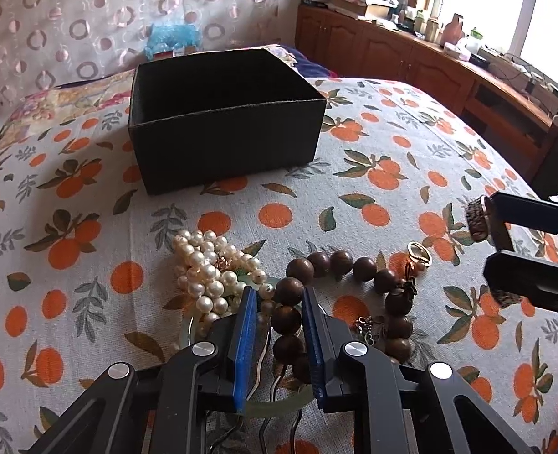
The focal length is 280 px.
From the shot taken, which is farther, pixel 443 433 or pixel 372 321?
pixel 372 321

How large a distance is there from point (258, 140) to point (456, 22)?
1.624 metres

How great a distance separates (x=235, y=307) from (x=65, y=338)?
0.324ft

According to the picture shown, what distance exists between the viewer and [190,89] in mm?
238

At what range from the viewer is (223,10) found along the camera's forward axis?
150.3 centimetres

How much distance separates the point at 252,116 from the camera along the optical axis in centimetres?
16.0

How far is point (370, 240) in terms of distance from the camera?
173 mm

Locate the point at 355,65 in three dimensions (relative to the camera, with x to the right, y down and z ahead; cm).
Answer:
(48.2, -100.7, 150.2)

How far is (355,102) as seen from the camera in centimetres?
30.4

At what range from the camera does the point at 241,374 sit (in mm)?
72

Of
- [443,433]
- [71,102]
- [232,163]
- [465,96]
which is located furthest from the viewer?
[465,96]

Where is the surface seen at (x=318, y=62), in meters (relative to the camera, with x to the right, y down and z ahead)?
(0.288, -1.213, 1.802)

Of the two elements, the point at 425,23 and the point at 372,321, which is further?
the point at 425,23

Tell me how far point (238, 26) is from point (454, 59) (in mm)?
1469

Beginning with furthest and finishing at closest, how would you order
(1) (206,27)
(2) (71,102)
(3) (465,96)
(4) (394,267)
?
(1) (206,27)
(3) (465,96)
(2) (71,102)
(4) (394,267)

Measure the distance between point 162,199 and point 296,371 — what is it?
13.7 centimetres

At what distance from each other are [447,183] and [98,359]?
29.2cm

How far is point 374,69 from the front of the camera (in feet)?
4.552

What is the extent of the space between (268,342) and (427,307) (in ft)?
0.312

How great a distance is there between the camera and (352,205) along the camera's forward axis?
7.51 inches

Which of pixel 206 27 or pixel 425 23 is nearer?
pixel 425 23

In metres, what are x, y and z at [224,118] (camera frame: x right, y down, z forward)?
(-0.032, -0.063, 0.154)

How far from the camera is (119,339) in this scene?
11.7 cm
